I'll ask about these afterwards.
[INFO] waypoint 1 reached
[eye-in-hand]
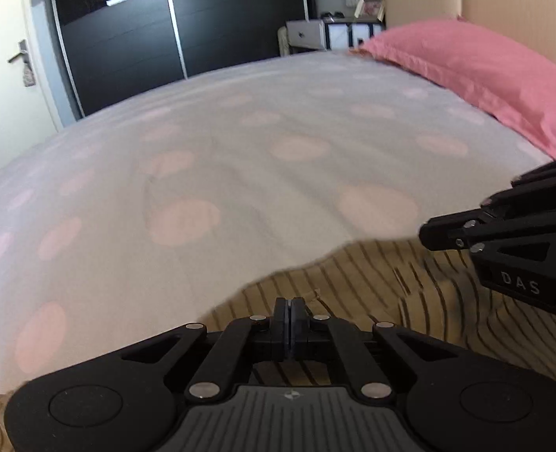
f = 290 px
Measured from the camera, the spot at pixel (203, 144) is 0.418 metres away.
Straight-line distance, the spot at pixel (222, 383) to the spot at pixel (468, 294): 0.169 metres.
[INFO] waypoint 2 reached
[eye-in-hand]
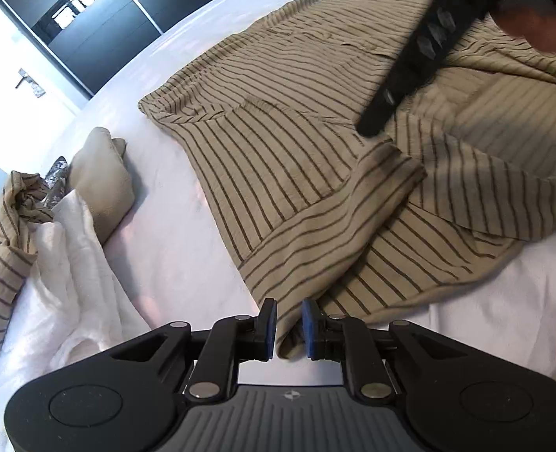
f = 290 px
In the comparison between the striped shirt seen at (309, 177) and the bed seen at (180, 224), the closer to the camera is the striped shirt.
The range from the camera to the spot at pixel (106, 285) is 0.252 metres.
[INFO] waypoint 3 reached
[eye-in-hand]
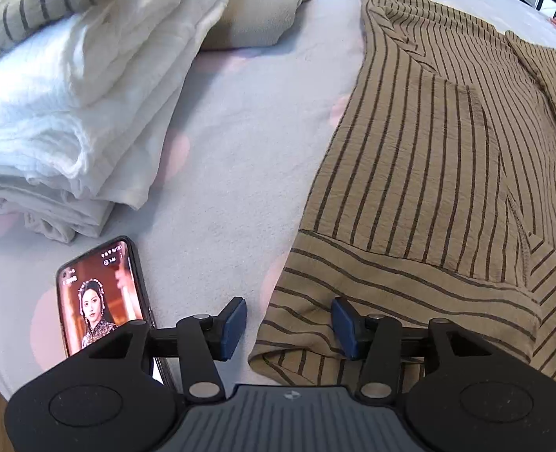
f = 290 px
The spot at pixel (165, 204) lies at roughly 0.198 metres from the camera.
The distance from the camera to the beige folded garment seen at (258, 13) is 0.249 metres.
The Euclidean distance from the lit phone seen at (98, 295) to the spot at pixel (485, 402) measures 0.200 metres.
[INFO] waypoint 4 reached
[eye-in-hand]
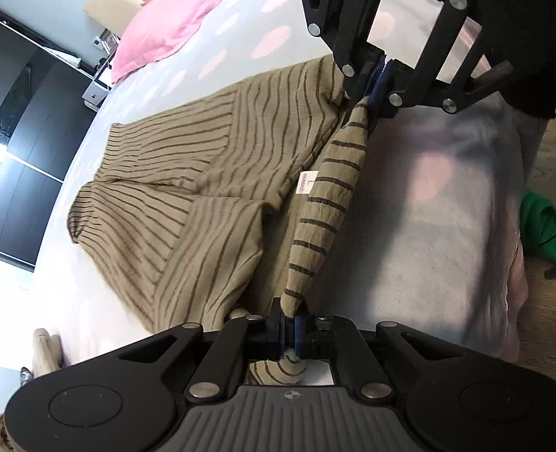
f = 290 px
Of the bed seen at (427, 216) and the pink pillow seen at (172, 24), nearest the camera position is the bed.
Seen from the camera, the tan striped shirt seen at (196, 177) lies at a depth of 0.267 metres.
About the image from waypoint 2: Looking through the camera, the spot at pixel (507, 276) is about 0.153 metres away.
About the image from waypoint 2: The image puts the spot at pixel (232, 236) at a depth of 0.253 metres.
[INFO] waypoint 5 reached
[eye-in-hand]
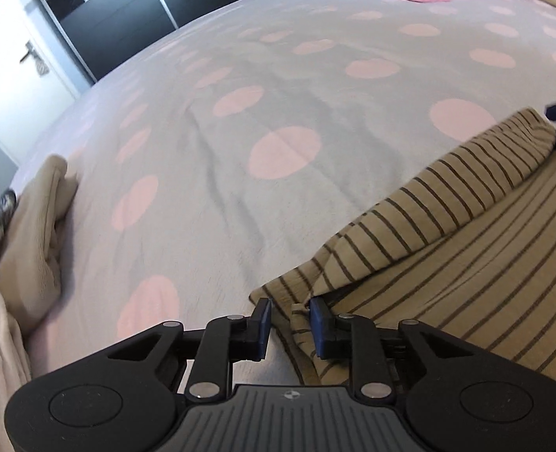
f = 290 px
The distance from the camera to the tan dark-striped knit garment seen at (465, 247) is 0.141 metres.
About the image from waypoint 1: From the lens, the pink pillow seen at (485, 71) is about 0.441 metres away.
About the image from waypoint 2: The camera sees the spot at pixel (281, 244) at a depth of 0.226 metres.
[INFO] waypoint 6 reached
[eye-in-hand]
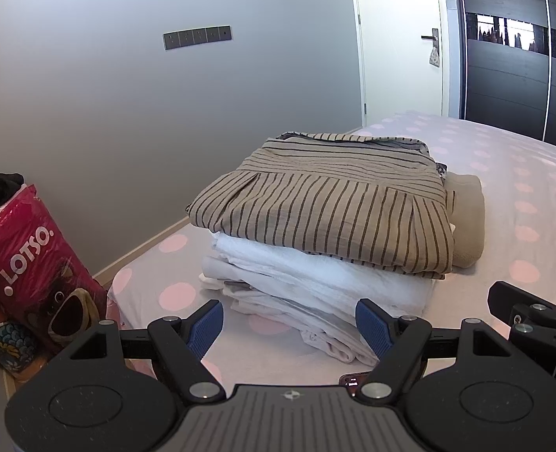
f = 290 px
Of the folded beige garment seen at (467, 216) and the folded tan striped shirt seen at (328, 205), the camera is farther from the folded beige garment.
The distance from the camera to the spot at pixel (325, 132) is 2.306 metres.
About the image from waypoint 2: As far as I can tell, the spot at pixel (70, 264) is 0.239 metres from the camera.
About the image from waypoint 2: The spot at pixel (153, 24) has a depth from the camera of 1.784 metres.
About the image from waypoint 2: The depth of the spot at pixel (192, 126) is 0.349 metres.
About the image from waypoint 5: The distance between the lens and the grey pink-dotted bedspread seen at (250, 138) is 0.299 metres.
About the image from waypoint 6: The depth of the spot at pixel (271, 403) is 0.054 metres.
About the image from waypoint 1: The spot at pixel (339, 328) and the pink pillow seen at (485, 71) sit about 0.655 metres from each other.
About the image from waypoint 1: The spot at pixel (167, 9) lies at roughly 1.346 metres from the camera.
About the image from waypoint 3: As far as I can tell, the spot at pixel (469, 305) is 0.134 metres from the camera.
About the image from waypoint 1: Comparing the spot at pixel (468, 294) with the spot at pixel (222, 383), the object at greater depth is the spot at pixel (468, 294).
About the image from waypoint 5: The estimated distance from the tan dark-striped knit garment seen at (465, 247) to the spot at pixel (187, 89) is 0.491 metres.
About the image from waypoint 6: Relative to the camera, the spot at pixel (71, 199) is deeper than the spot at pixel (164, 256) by 0.493 metres.
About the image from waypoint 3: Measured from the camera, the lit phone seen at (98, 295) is 0.160 metres away.
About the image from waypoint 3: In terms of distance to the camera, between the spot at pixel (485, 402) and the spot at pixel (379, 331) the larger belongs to the spot at pixel (379, 331).
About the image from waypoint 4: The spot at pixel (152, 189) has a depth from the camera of 0.335 metres.
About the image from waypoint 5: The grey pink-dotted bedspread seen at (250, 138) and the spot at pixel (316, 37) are 0.303 metres apart.
